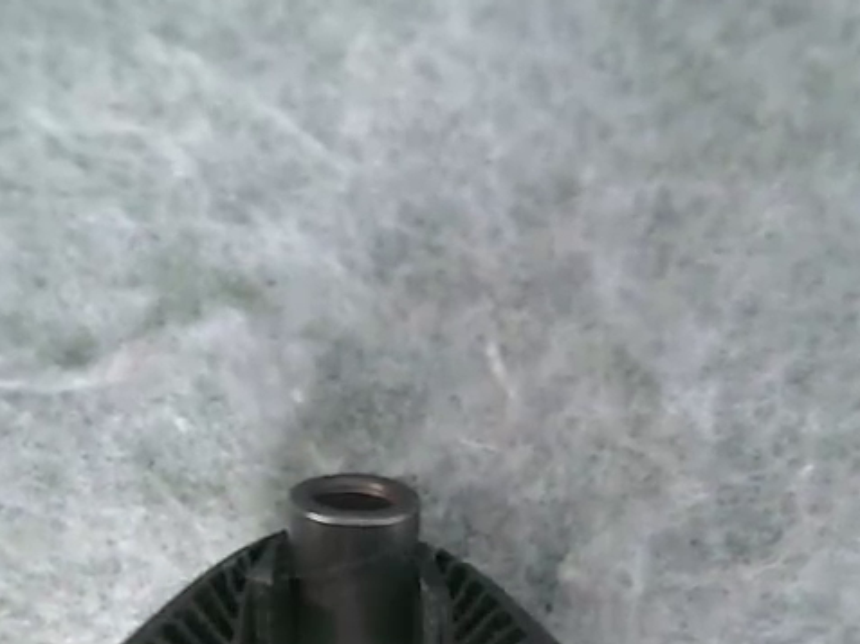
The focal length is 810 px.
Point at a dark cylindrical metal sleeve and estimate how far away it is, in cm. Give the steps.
Position in the image: (356, 524)
Edges: (297, 609), (414, 610)
Apparent size = sqrt((414 - 297)**2 + (610 - 609)**2) = 117 px
Real size ~ 1.6 cm
Distance from the camera = focal length * real size / apparent size = 810 * 1.6 / 117 = 11.1 cm
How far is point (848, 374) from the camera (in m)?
0.11
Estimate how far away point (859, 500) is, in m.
0.12
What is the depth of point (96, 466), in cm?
12.1
